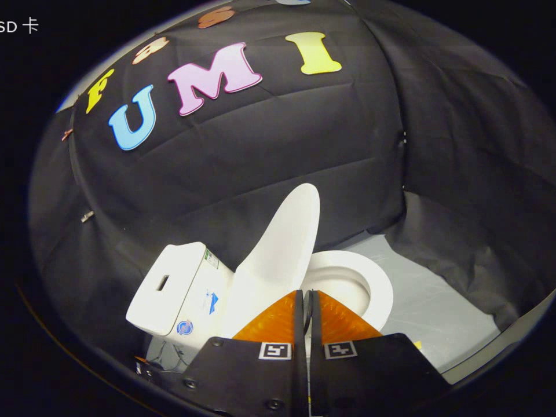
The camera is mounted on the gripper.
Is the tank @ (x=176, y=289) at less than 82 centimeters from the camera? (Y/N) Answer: Y
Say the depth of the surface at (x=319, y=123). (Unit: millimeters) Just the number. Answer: 684
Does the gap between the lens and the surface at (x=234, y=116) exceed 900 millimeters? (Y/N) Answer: N
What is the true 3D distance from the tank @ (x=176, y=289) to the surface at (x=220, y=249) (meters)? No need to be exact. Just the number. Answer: 0.68
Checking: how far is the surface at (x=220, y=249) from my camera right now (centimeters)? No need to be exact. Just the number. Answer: 108
